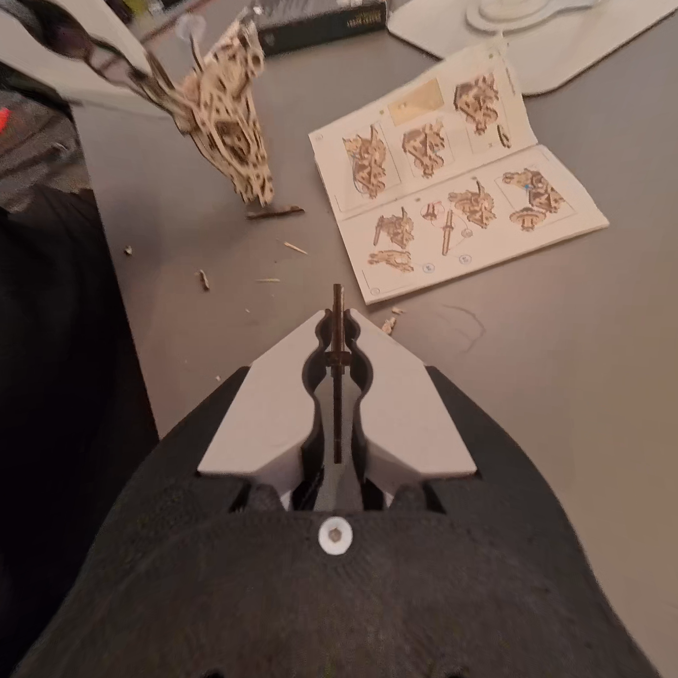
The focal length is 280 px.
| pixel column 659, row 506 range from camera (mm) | 131 |
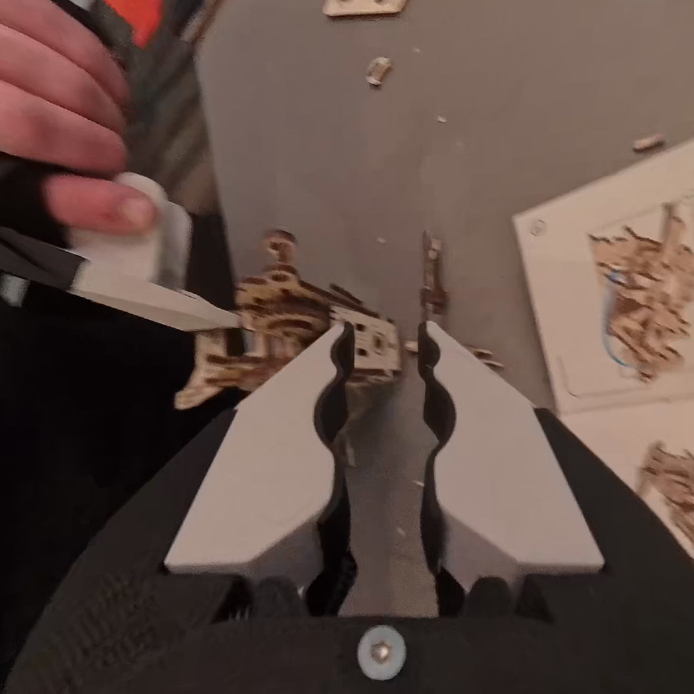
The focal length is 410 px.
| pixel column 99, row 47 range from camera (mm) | 199 |
